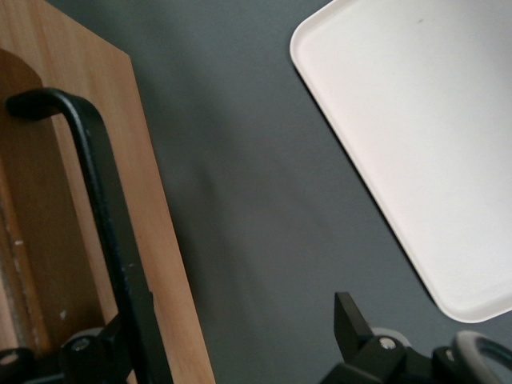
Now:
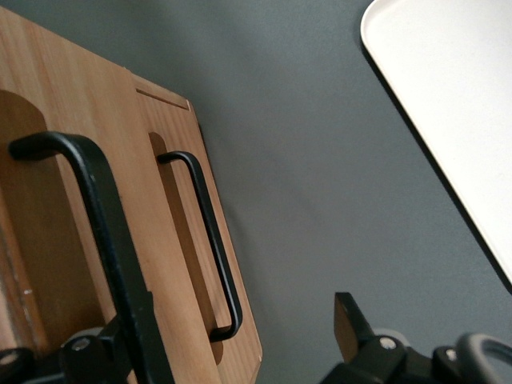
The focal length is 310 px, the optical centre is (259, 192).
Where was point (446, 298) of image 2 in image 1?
[374, 307]
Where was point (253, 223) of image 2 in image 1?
[192, 231]
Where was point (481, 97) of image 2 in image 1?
[402, 113]
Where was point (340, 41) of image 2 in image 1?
[273, 58]
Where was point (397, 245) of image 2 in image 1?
[327, 254]
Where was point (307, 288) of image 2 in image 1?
[243, 295]
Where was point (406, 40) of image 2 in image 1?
[333, 58]
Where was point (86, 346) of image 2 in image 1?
on the gripper
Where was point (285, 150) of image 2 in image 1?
[222, 160]
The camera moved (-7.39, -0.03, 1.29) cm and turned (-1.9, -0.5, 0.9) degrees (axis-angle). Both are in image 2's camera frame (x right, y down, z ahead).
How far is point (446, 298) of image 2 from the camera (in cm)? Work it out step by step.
Match in image 1: (374, 307)
Lens distortion: small
Corrected for the turn = (374, 307) rotated by (1.9, 0.5, -0.9) degrees = (377, 294)
Shift in x = 377 - 446 = -69 px
Pixels from centre = 377 - 259 = 118 px
Depth = (focal length * move right - pixels from centre * move ahead) / shift = (310 * (-7.39) - 118 * 1.29) / (-69) = (-2290.9 - 152.22) / (-69) = -2443.12 / (-69) = 35.4 cm
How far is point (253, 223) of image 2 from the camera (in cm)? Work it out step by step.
Match in image 1: (192, 231)
Lens distortion: small
Corrected for the turn = (192, 231) rotated by (1.9, 0.5, -0.9) degrees = (196, 222)
Shift in x = 196 - 253 = -57 px
Pixels from centre = 196 - 259 = -63 px
Depth = (focal length * move right - pixels from centre * move ahead) / shift = (310 * (-7.39) - (-63) * 1.29) / (-57) = (-2290.9 - (-81.27)) / (-57) = -2209.63 / (-57) = 38.8 cm
